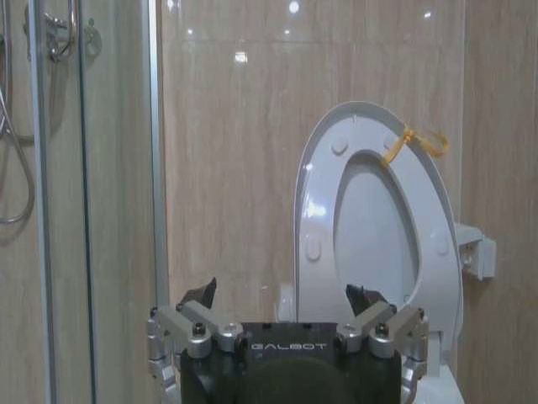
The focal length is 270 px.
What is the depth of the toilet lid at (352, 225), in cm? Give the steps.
True size: about 36.9 cm
Edge pixels: (294, 225), (452, 225)
Size in the image = 452 - 294 = 158 px
Distance = focal length * true size / size in the image = 270 * 36.9 / 158 = 63.1 cm
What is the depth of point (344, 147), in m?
0.662
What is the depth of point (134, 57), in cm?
87.5
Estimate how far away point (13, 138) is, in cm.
89.6
